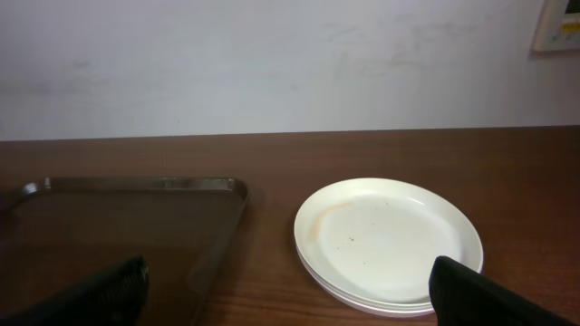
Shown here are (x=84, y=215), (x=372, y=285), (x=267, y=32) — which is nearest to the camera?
(x=372, y=285)

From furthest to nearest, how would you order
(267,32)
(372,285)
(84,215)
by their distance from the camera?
(267,32) → (84,215) → (372,285)

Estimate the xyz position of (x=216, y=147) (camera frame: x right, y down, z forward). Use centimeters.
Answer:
(-14.5, -3.0, 59.9)

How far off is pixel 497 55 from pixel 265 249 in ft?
1.69

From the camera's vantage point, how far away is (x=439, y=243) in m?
0.32

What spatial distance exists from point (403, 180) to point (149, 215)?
0.37 meters

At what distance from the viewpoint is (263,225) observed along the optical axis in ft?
1.24

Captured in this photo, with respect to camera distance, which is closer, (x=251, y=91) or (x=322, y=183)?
(x=322, y=183)

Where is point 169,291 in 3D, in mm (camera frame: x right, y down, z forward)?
(-121, 133, 299)

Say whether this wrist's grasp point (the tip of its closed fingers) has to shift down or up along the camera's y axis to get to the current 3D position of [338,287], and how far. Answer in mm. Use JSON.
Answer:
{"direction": "down", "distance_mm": 78}

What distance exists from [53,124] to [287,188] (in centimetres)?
64.4

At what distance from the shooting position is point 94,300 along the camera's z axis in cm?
7.0

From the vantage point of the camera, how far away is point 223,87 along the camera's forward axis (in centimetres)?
60.9

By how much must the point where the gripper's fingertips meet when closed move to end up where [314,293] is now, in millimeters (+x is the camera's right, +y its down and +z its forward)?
(26, 92, 188)

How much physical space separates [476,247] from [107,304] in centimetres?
31.8

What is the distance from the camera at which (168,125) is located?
67.1 cm

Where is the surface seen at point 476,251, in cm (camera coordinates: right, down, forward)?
(18.4, 8.7, 28.4)

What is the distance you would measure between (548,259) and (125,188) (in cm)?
56.6

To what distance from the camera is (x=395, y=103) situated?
574 millimetres

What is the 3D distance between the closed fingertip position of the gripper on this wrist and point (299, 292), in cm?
21.1

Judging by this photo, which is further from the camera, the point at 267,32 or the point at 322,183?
the point at 267,32

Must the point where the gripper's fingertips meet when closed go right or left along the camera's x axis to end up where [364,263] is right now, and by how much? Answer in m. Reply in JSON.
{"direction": "right", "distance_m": 0.080}

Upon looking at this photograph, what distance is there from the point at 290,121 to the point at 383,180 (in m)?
0.29

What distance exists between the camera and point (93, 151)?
63.9 cm

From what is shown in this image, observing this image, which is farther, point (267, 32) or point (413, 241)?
point (267, 32)

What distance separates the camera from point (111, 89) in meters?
0.65

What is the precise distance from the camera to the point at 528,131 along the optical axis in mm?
535
